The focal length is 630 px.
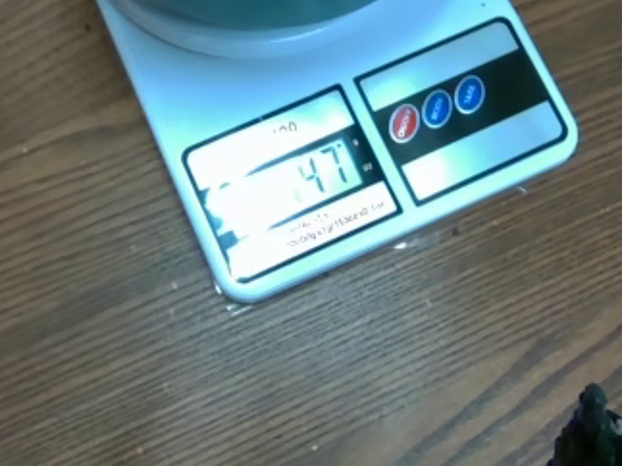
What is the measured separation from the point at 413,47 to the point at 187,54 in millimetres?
89

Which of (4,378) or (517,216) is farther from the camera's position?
(517,216)

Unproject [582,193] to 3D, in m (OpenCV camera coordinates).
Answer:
(0.109, -0.016, 0.258)

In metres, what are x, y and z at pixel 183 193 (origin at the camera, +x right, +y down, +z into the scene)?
(-0.048, -0.015, 0.232)

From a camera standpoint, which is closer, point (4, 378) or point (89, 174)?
point (4, 378)

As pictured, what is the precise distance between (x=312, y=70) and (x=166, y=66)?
5.7 cm

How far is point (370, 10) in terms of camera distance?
246 mm

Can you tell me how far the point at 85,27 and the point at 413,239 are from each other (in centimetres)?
16.9

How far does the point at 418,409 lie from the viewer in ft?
0.77

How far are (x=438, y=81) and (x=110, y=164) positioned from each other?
136mm

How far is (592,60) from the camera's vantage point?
0.896 feet

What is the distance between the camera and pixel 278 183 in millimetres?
235

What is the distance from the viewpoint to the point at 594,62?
0.27 metres

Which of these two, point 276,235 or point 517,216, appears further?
point 517,216

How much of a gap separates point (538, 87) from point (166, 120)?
0.15m

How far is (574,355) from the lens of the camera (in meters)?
0.24

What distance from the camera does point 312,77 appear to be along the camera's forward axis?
242 mm

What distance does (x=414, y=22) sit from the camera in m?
0.25

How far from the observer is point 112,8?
24.5cm

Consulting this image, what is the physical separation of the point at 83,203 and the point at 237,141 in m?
0.07

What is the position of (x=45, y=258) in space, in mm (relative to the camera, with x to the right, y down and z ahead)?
(-105, 10, 242)
